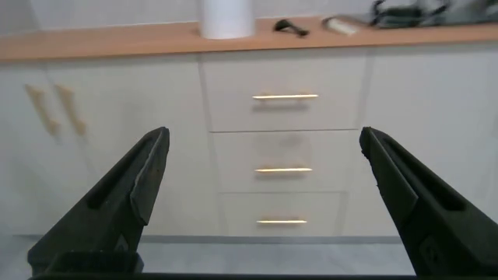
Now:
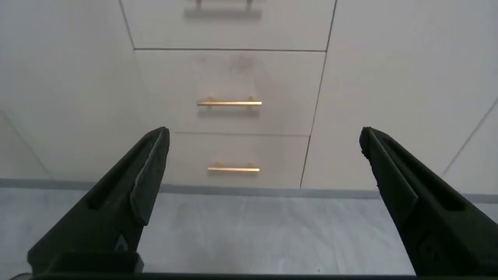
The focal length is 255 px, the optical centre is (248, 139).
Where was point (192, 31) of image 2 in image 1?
[258, 121]
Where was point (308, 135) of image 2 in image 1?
[344, 191]
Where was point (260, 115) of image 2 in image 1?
[306, 178]
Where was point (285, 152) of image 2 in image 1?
[325, 206]
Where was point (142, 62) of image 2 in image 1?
[216, 143]
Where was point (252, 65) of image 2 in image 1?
[301, 142]
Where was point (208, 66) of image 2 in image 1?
[267, 144]
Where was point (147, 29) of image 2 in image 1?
[224, 121]
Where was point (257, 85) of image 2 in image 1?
[304, 156]
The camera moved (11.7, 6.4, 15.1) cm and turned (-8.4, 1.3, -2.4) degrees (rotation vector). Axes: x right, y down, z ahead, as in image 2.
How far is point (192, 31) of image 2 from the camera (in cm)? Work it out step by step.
Same point in image 1: (258, 121)
Lens distortion: small
With the camera's turn undone = (258, 121) rotated by (8.4, -1.3, 2.4) degrees = (254, 83)
Parallax in x = 254 - 192 = 62 px
Pixels from centre = 254 - 248 = 6 px
Depth = (focal length * move right - pixels from centre * move ahead) / parallax = (255 * 11.7 - 6 * 15.1) / 62 = (2983.5 - 90.6) / 62 = 2892.9 / 62 = 46.7 cm
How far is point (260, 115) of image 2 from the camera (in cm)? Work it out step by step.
Same point in image 1: (306, 178)
Lens distortion: small
With the camera's turn undone = (306, 178) rotated by (8.4, -1.3, 2.4) degrees = (298, 142)
Parallax in x = 298 - 260 = 38 px
Pixels from centre = 298 - 248 = 50 px
Depth = (focal length * move right - pixels from centre * move ahead) / parallax = (255 * 11.7 - 50 * 15.1) / 38 = (2983.5 - 755) / 38 = 2228.5 / 38 = 58.6 cm
